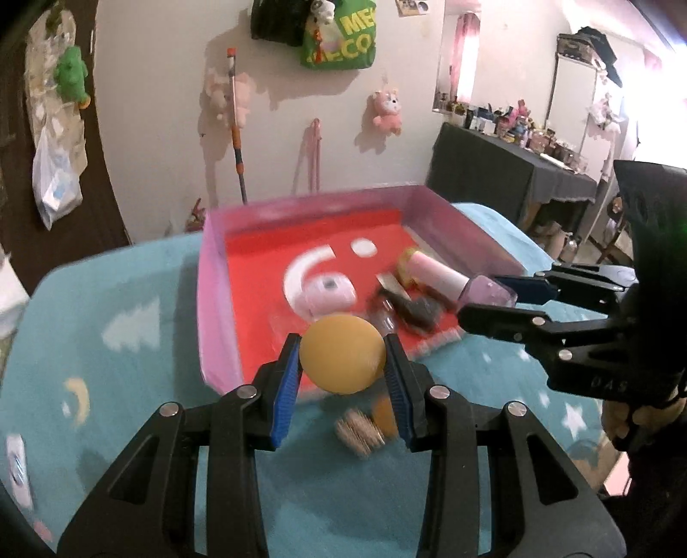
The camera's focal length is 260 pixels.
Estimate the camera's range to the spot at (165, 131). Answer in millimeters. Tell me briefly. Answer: Somewhere near 869 millimeters.
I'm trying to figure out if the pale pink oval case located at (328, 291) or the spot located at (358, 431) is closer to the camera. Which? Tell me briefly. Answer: That's the spot located at (358, 431).
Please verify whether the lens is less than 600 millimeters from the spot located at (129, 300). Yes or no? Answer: Yes.
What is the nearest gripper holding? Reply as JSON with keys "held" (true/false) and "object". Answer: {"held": true, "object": "round mustard-yellow object"}
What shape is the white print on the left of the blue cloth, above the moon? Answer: It is shaped like a tree with layered, jagged sides.
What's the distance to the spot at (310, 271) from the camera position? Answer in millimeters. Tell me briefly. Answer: I'd estimate 317 millimeters.
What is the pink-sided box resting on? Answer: A blue patterned cloth
